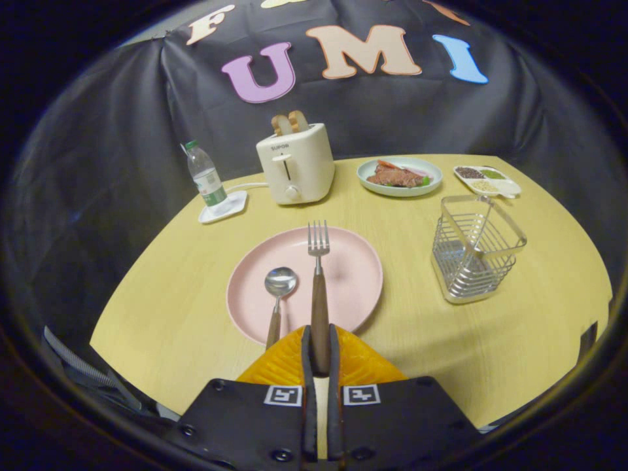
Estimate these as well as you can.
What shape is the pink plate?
The pink plate is round.
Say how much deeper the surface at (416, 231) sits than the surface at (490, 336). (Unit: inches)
7.1 inches
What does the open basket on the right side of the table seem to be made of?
Metal wire
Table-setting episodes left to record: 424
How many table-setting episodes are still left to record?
424 episodes
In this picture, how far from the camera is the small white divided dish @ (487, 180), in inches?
15.4 inches
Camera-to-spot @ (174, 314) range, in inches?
11.0 inches
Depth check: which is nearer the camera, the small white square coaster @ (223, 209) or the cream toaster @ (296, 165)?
the cream toaster
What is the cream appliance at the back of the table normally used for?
Toasting bread
